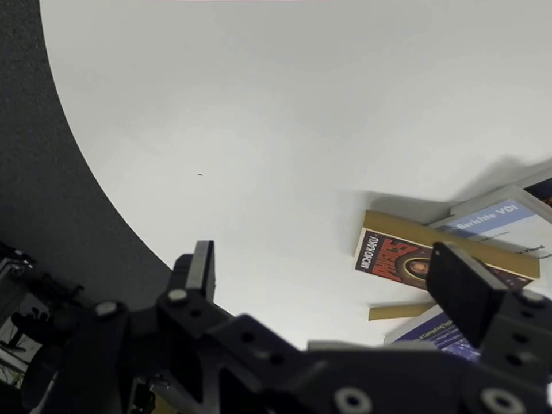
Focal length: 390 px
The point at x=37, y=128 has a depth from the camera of 194.2cm.
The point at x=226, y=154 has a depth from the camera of 52.7cm.
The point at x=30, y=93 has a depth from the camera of 175.6cm.
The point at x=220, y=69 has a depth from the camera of 43.0cm.
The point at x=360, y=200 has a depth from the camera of 52.3cm.
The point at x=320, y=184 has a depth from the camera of 52.1cm.
